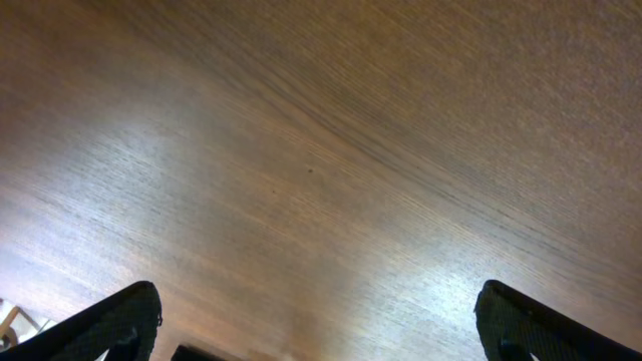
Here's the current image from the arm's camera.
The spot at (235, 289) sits 341 millimeters from the camera.
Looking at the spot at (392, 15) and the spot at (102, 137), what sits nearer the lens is the spot at (392, 15).
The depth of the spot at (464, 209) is 272 millimeters.
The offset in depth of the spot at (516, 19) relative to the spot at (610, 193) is -43 millimeters.
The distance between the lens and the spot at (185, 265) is 334 millimeters.
